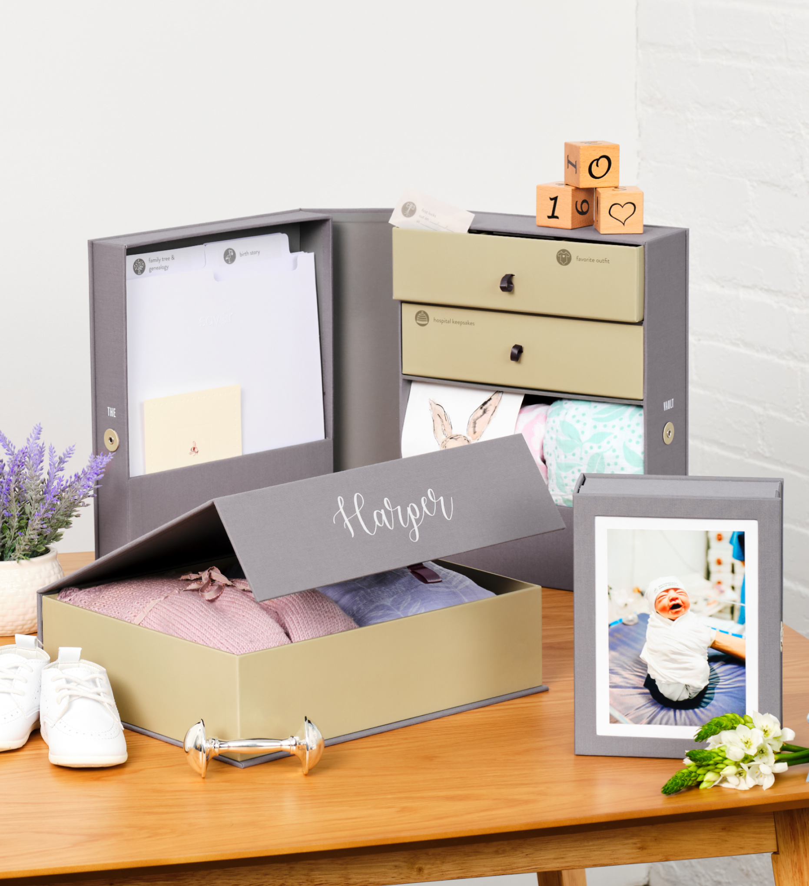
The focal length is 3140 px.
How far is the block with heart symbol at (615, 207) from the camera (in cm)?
309.0
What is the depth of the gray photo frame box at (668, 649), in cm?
264.8
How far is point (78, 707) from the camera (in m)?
2.650
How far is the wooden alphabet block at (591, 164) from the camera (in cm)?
312.3
